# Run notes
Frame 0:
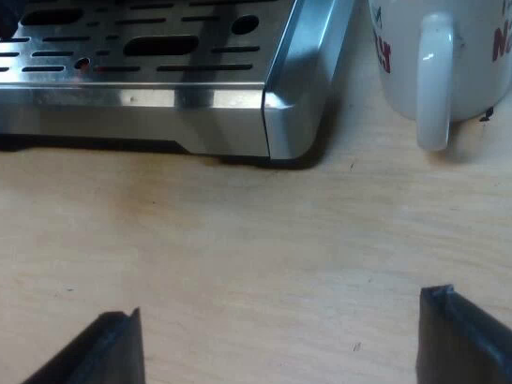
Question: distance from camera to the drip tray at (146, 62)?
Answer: 381 millimetres

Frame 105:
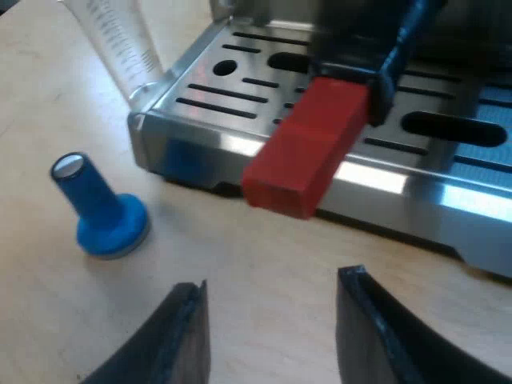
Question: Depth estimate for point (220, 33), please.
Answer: 388 millimetres

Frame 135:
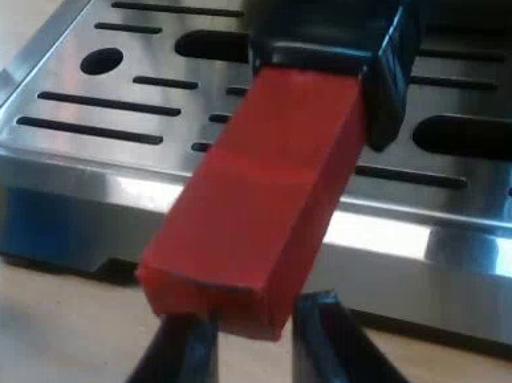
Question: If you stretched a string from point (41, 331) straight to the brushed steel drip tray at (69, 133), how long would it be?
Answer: 80 millimetres

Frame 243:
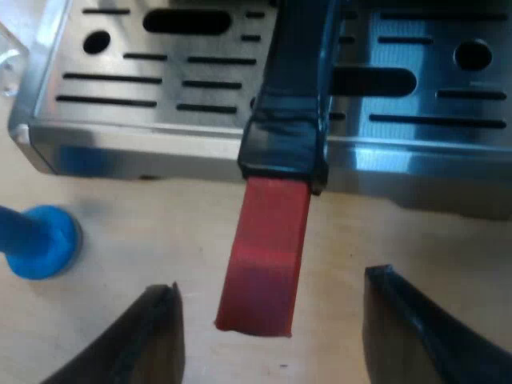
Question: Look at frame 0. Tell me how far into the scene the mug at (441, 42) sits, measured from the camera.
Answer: 282 millimetres

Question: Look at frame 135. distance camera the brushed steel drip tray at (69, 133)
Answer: 310 millimetres

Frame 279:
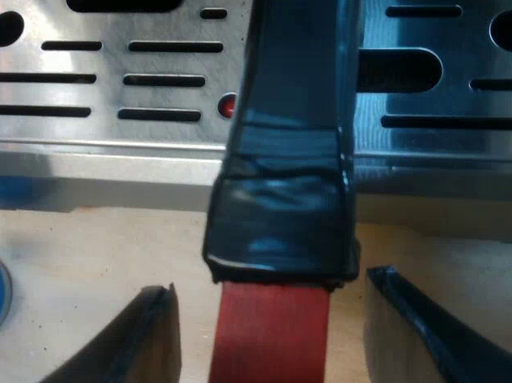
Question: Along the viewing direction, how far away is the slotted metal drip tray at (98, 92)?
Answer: 221 millimetres

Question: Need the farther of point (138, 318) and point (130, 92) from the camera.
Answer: point (130, 92)

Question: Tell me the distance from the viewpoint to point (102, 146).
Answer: 215 millimetres

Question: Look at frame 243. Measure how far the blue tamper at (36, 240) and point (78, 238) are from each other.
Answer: 29 millimetres

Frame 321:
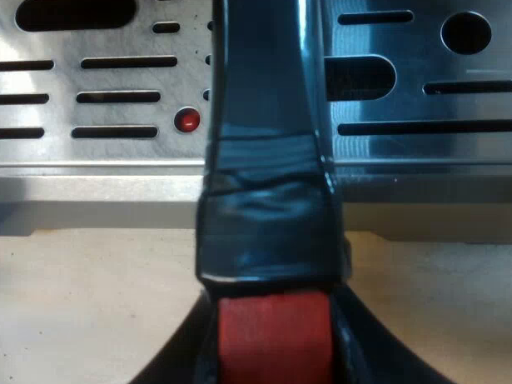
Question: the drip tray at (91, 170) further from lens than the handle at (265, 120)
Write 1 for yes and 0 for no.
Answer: 1

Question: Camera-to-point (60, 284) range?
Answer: 259 millimetres

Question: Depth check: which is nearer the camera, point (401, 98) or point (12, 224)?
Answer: point (401, 98)

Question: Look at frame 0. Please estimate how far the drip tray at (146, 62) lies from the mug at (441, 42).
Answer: 190 millimetres

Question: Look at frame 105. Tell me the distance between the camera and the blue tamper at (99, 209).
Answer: 320 millimetres

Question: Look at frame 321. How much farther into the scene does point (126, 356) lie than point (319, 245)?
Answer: 158 millimetres

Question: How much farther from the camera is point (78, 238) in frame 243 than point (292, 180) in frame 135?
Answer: 201 millimetres

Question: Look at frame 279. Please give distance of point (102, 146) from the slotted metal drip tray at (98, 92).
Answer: 24 millimetres

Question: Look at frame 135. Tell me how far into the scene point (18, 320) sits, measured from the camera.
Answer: 326 millimetres

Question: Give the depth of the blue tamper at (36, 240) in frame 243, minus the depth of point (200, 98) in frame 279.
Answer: 92 millimetres

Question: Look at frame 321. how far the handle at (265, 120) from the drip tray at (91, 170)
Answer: 137 millimetres

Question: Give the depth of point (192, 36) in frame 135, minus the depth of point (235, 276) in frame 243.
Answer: 198 millimetres

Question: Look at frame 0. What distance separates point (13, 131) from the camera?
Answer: 424 millimetres

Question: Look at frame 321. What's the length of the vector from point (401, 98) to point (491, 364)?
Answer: 123 millimetres

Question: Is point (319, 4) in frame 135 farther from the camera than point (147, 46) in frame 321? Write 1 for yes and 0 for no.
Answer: 0

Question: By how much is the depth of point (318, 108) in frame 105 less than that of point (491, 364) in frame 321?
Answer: 67 millimetres

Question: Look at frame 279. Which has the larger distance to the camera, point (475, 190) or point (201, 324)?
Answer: point (201, 324)

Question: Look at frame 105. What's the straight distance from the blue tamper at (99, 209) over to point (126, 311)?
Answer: 68 millimetres

